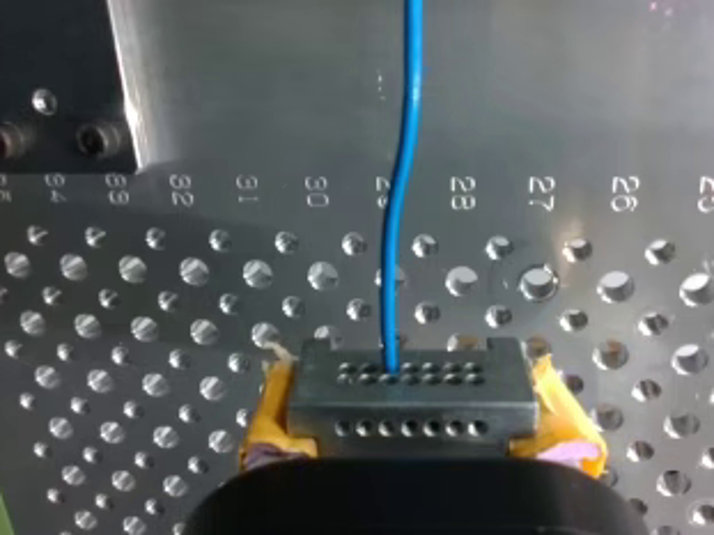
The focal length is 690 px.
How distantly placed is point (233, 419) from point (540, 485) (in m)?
0.160

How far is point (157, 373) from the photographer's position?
22.6 cm

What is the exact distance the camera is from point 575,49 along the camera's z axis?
0.524 feet

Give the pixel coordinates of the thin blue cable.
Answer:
[396, 200]

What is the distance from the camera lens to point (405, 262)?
19.0cm

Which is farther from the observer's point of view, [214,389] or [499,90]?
[214,389]

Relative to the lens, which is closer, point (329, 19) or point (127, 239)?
point (329, 19)

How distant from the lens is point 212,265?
0.206m

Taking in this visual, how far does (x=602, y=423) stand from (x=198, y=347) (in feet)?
0.406

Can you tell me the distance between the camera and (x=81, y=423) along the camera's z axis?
0.243m

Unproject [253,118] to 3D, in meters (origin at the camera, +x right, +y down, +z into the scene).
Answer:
(-0.027, -0.039, 0.187)

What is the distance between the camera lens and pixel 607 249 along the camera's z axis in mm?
174

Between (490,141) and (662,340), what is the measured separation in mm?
70

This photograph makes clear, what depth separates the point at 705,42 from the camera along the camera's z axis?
5.99 inches

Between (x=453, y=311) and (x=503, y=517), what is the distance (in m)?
0.118

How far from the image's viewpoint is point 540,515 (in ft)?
0.244

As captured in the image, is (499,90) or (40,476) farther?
(40,476)

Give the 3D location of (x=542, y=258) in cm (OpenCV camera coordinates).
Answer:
(4.9, -0.2, 17.9)
